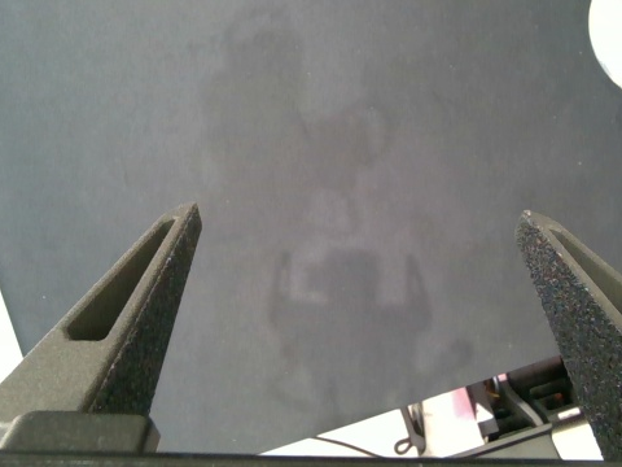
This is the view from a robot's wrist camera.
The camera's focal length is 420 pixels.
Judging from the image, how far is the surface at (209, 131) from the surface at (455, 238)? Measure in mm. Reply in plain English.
Measured point to point, the surface at (209, 131) and the surface at (455, 238) are 227 millimeters apart.
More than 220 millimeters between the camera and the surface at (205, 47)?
Yes.
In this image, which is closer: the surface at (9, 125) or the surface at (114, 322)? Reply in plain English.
In the depth comparison of the surface at (9, 125) and the surface at (114, 322), the closer one is the surface at (114, 322).
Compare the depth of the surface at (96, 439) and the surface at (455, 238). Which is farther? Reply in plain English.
Of the surface at (96, 439) and the surface at (455, 238), the one farther from the camera is the surface at (455, 238).
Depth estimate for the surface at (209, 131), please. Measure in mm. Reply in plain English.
The scene depth at the surface at (209, 131) is 361 millimeters.
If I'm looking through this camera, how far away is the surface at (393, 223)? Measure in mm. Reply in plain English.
The range from the camera to the surface at (393, 223) is 352 millimeters.
